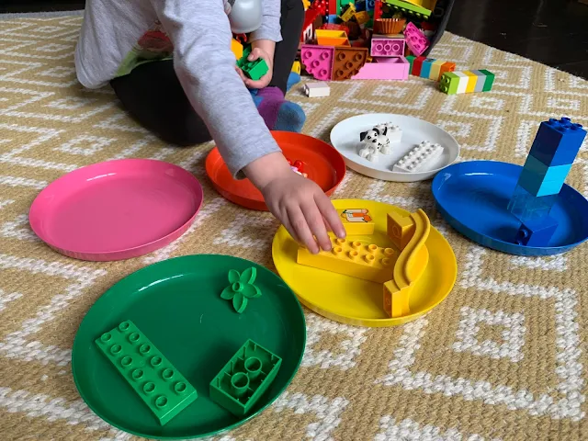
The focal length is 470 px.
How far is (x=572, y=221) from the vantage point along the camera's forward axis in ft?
2.09

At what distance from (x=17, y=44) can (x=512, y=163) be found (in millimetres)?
1235

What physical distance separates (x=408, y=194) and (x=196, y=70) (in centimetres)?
36

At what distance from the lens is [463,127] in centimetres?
91

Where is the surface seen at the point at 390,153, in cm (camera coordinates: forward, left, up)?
(79, -16, 11)

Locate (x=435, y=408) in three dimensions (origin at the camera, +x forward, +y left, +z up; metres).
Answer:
(0.41, -0.13, -0.17)

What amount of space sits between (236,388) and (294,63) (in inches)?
34.2

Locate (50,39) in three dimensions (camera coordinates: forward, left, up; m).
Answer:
(1.27, 0.66, 0.49)

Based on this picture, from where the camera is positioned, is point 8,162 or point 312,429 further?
point 8,162

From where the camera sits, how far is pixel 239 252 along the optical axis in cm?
58

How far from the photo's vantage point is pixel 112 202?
64 centimetres

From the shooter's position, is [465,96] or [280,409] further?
[465,96]

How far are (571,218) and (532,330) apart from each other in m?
0.23

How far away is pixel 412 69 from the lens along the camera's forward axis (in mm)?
1143

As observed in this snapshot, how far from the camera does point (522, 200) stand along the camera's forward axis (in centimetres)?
61

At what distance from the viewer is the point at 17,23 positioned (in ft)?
4.58

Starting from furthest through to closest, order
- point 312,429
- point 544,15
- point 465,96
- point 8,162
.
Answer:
1. point 544,15
2. point 465,96
3. point 8,162
4. point 312,429

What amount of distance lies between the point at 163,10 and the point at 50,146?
0.36m

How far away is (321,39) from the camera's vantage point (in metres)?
1.11

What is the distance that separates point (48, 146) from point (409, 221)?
24.0 inches

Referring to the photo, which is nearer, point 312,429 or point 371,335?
point 312,429

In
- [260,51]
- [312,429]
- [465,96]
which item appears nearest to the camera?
[312,429]

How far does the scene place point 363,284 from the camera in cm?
53
